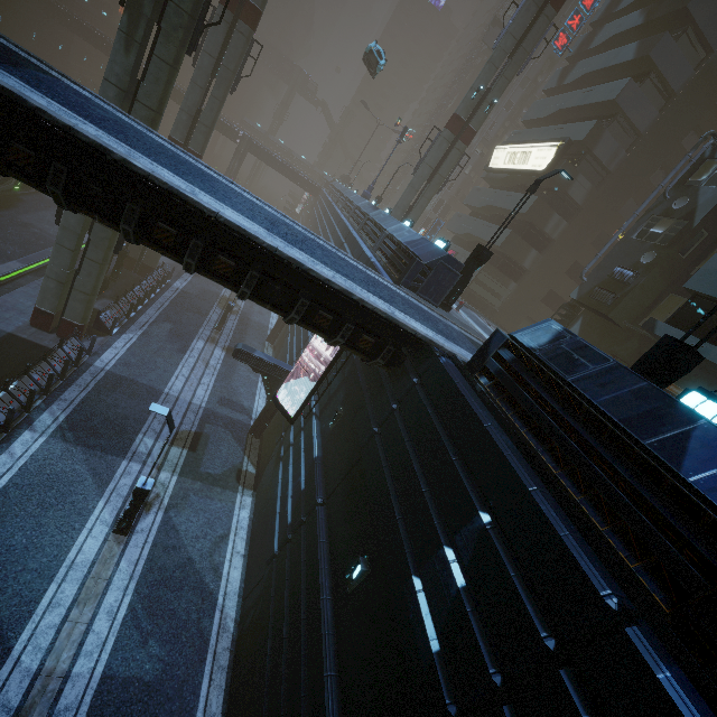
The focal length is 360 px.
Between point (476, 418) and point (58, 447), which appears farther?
point (58, 447)

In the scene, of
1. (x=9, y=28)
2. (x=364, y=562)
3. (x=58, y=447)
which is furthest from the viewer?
(x=9, y=28)

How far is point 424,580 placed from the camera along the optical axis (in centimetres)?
633

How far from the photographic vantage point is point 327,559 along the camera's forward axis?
9.64 meters

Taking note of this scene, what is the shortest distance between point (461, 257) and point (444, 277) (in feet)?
70.6

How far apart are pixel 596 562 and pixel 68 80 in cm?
1490

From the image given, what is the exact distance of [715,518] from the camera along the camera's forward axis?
154 inches

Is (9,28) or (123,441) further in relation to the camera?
(9,28)

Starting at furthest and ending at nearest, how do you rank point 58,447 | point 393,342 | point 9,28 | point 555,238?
point 9,28, point 555,238, point 58,447, point 393,342

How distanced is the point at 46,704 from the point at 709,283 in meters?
24.1

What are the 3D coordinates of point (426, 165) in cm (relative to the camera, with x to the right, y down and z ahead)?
(503, -1435, 2662)

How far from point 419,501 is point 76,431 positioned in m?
15.0

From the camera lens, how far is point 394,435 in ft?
29.9

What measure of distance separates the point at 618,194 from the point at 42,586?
134 ft

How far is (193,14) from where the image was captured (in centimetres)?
1335

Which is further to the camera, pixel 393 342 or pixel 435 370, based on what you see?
pixel 393 342

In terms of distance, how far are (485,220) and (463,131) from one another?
11.6 metres

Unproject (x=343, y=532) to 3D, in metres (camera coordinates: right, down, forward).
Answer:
(-0.40, 4.64, 9.55)

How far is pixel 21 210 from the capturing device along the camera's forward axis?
1093 inches

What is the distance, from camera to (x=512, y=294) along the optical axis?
31828 mm

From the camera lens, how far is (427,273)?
1425cm

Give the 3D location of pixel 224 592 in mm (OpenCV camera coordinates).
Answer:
(-4945, 8628, 13242)

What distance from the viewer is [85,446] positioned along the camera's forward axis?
14.6 meters
